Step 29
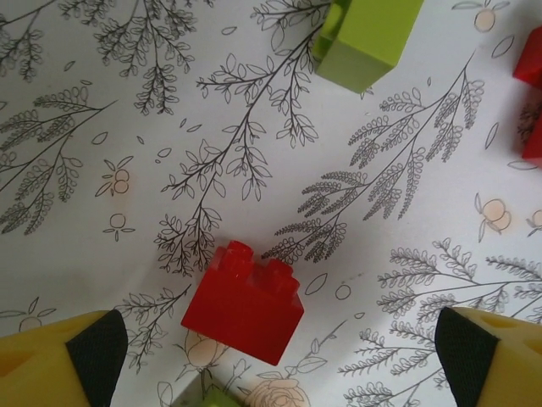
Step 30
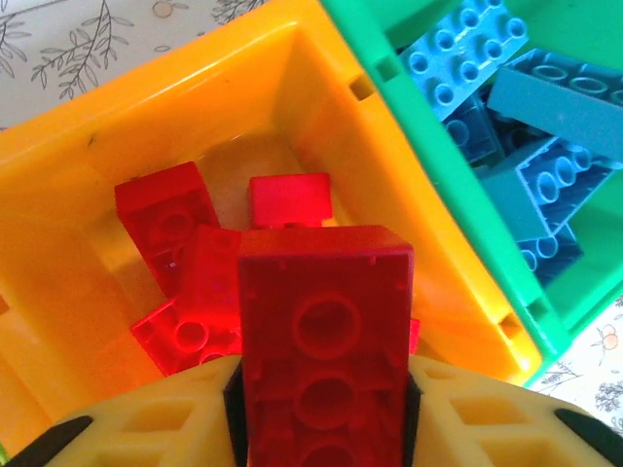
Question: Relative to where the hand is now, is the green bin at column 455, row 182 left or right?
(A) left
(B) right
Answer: B

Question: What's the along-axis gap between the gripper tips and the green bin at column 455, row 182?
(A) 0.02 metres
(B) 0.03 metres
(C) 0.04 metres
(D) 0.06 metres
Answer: C

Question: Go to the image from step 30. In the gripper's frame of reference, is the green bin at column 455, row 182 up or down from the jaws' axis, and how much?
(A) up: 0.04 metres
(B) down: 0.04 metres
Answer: A

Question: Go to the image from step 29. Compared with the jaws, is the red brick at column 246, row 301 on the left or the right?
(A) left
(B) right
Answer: A

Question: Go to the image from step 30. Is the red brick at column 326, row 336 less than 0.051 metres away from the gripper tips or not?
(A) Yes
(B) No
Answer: A

